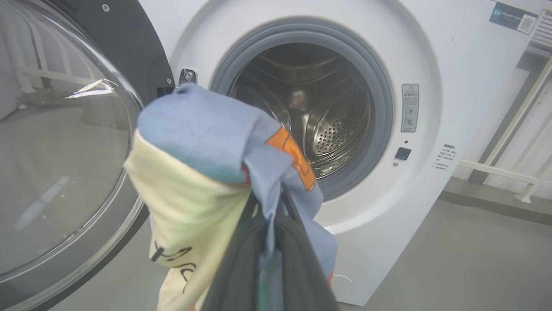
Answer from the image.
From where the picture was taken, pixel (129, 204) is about 25.0 cm away.
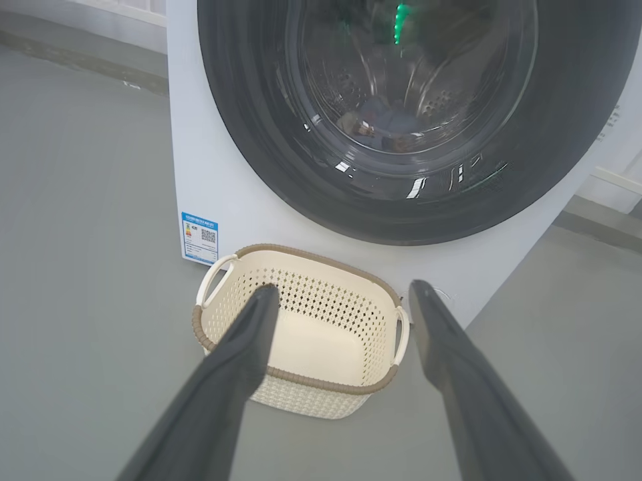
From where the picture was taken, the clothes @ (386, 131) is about 46.3 cm away.
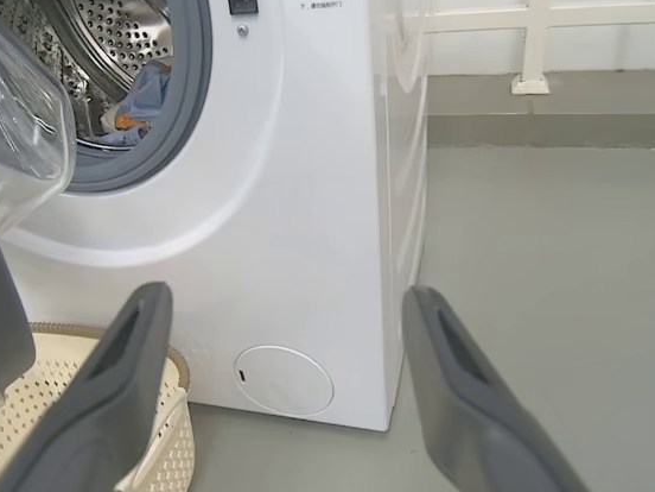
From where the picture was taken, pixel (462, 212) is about 96.9 cm away.
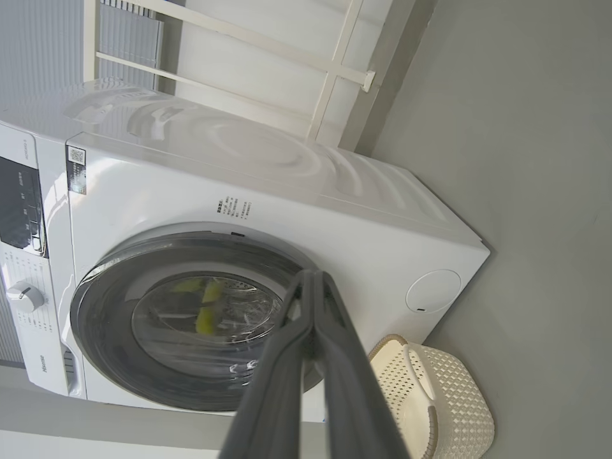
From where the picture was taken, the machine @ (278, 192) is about 44.7 cm away.
